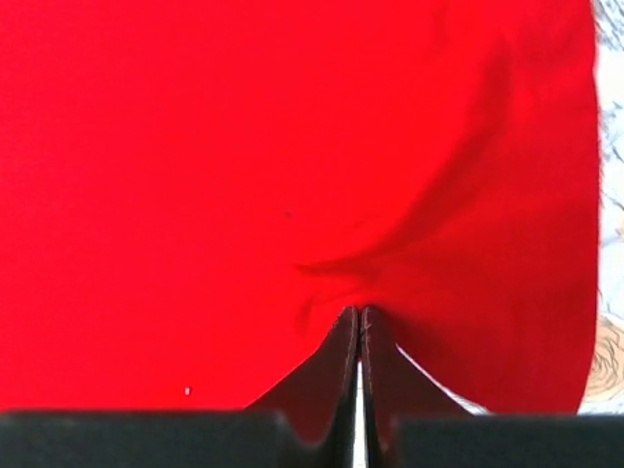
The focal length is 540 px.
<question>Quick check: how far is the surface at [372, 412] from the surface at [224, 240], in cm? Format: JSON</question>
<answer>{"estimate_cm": 14.0}</answer>
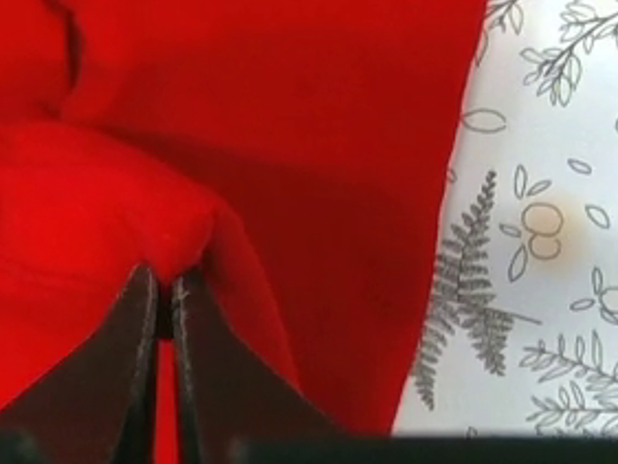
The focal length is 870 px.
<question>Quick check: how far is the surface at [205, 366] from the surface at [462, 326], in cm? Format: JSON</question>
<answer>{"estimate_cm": 13.4}</answer>
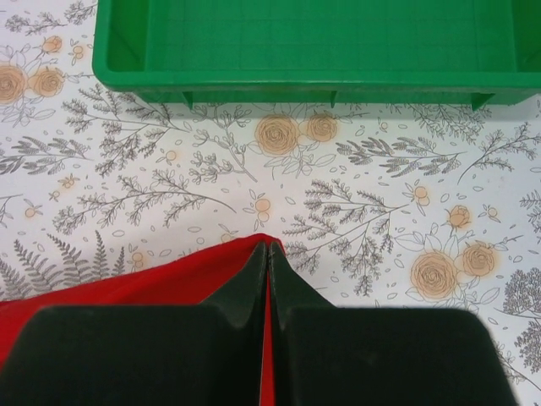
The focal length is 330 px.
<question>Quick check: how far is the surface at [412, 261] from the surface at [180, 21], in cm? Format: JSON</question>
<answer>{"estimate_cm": 30.6}</answer>
